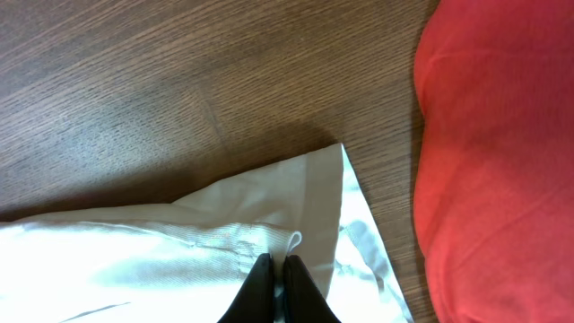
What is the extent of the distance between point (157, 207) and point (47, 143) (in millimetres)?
96

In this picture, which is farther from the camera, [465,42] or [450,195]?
[450,195]

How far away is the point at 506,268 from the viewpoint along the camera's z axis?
21.3cm

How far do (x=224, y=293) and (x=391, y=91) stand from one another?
19.2cm

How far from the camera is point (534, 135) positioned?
0.605 ft

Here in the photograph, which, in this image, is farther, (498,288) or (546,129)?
(498,288)

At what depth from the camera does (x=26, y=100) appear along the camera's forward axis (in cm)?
20.6

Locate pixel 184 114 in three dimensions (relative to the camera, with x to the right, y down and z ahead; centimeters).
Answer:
(-7.1, -3.3, 20.5)

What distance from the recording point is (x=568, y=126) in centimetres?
18.2

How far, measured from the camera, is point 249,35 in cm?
18.8

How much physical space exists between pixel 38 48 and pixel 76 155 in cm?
7.7

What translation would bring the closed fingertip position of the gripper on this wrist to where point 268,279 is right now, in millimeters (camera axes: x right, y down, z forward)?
(-4, -4, -18)

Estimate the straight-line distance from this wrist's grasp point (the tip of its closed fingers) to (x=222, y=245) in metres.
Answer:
0.124

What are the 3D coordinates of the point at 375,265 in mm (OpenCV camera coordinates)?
(70, 80, 223)

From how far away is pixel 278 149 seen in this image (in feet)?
0.690

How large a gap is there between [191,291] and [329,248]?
0.109 m

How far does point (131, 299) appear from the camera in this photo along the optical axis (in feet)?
0.733

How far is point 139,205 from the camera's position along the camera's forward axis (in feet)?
0.750

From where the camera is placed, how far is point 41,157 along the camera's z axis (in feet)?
0.720

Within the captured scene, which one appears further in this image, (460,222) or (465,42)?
(460,222)

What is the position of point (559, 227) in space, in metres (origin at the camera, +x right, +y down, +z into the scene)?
(0.188, 0.046, 0.197)

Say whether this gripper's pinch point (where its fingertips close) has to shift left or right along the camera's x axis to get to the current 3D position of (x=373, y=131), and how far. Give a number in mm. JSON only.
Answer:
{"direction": "right", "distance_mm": 63}

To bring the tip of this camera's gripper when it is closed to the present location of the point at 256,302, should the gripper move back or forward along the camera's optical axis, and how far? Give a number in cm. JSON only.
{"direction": "back", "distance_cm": 3.3}

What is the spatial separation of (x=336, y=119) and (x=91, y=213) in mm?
195

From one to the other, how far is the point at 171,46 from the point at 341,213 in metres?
0.162
